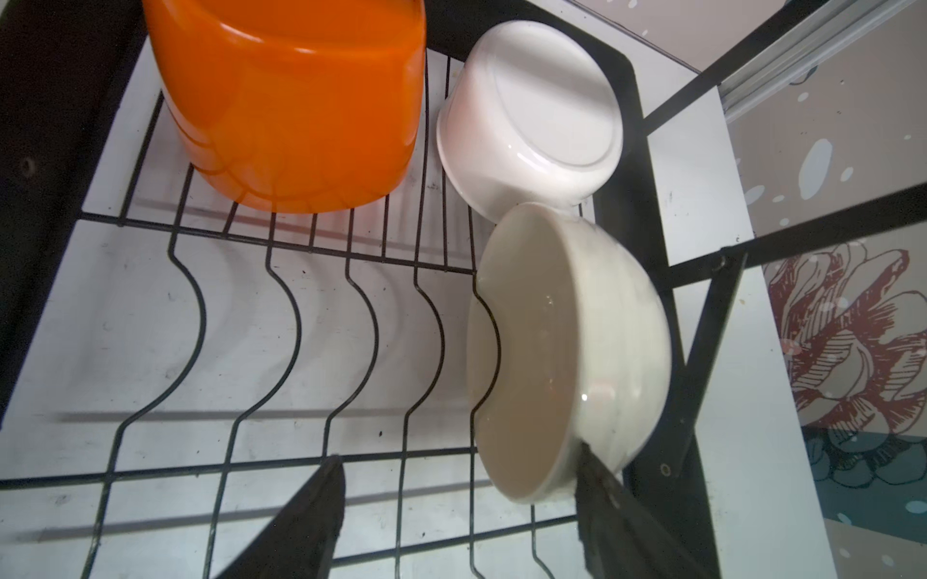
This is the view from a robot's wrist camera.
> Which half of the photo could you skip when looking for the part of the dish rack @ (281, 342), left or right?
Right.
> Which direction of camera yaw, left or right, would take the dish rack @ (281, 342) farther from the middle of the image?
Right.
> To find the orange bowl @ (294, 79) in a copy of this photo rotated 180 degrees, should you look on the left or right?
Right.
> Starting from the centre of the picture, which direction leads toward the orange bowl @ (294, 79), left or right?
Left.
